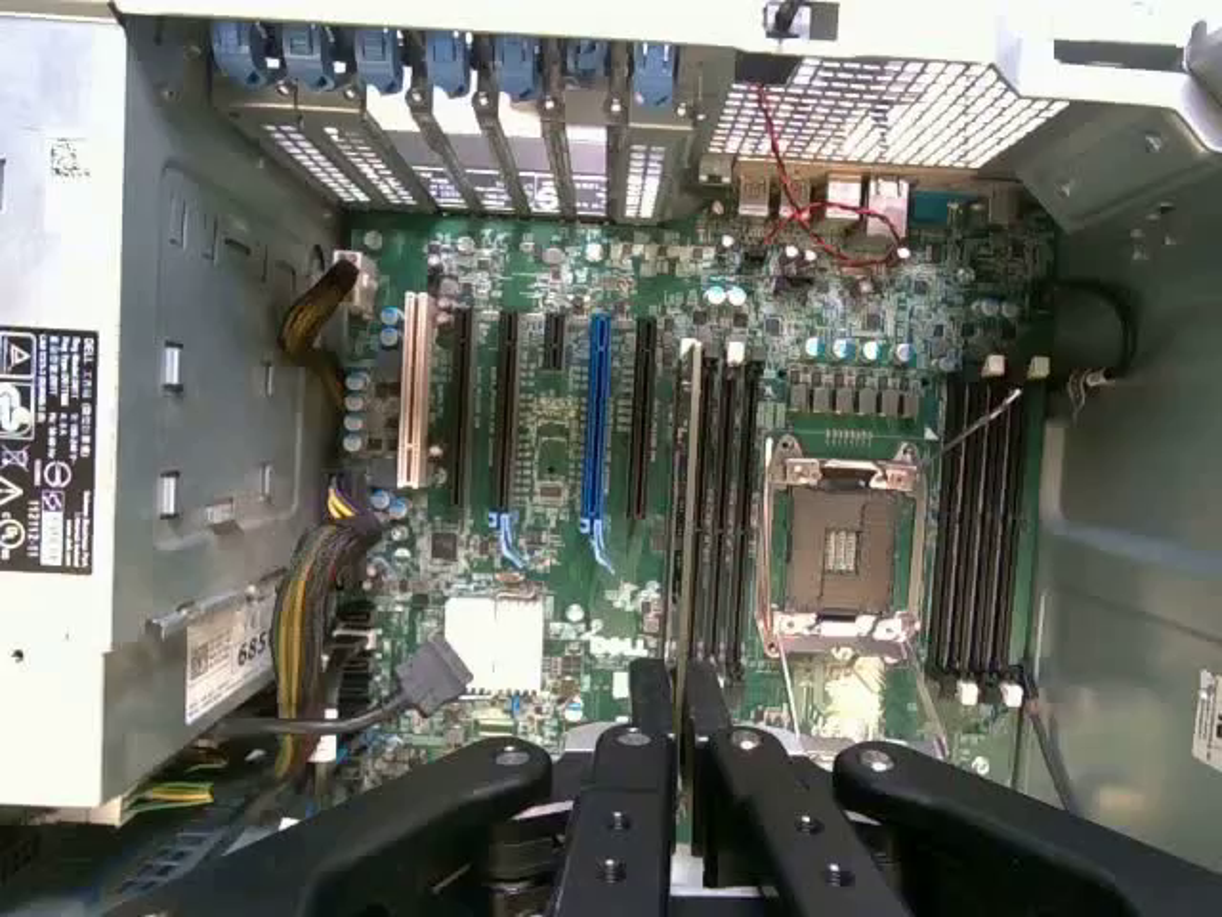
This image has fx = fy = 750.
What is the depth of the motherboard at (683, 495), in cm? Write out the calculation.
Real size ≈ 26.2 cm
Endpoints: (368, 497), (945, 494)
Apparent size = √((945 − 368)² + (497 − 494)²) = 577 px
Distance from the camera = focal length × real size / apparent size = 750 × 26.2 / 577 = 34.1 cm
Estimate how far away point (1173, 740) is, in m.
0.264
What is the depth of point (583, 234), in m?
0.339
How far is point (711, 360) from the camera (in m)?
0.330
